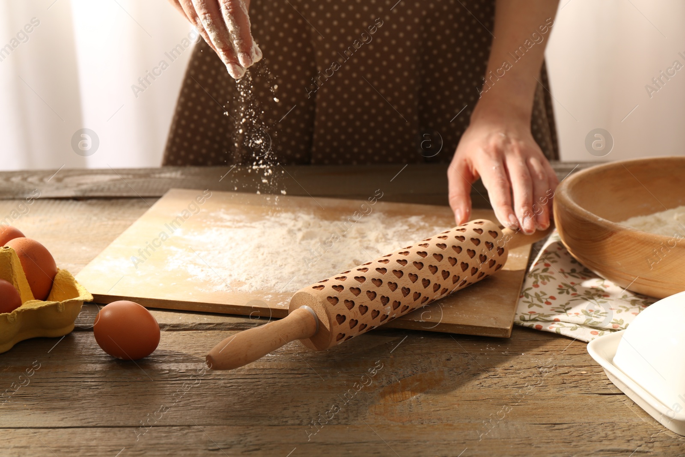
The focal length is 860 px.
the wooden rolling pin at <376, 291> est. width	5.3 centimeters
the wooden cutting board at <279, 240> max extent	46.4 centimeters
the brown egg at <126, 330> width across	4.7 centimeters
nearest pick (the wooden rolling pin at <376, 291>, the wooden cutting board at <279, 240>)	the wooden rolling pin
